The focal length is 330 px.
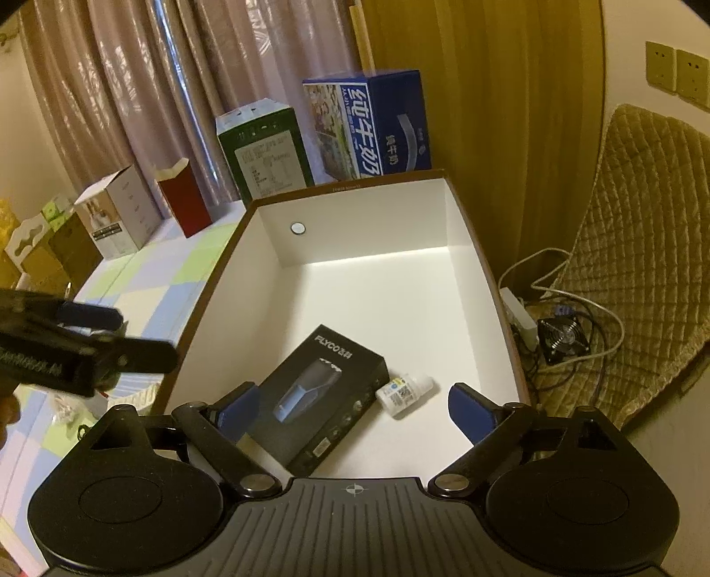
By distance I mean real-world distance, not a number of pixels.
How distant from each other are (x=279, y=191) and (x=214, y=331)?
1.050 ft

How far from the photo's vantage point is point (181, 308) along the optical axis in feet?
1.554

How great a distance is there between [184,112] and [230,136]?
3.711 ft

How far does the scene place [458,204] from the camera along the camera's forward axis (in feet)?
1.045

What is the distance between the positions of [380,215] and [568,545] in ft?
1.326

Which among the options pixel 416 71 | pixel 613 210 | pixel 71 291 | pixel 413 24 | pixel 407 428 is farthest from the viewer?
pixel 71 291

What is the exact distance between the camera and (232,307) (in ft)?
1.068

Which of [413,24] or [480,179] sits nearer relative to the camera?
[413,24]

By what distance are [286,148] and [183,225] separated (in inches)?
11.53

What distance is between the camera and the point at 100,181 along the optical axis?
0.589 metres

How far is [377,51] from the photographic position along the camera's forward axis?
1.525 ft

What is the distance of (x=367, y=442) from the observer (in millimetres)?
277

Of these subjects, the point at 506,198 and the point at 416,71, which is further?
the point at 506,198

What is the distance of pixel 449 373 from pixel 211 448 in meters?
0.273

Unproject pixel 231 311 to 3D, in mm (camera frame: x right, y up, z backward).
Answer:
(-124, -4, -324)

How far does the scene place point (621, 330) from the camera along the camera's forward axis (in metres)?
0.484

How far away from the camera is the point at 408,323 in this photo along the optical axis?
36.3 centimetres

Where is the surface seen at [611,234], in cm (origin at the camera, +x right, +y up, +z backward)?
(50.9, 14.5, -50.1)

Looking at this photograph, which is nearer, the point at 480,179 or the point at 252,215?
the point at 252,215

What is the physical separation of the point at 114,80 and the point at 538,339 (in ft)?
6.439

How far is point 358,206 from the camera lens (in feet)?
1.315

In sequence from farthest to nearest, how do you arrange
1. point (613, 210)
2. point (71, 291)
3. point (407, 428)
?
point (71, 291) → point (613, 210) → point (407, 428)

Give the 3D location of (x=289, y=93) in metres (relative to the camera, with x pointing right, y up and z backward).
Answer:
(-0.268, 0.887, -1.157)
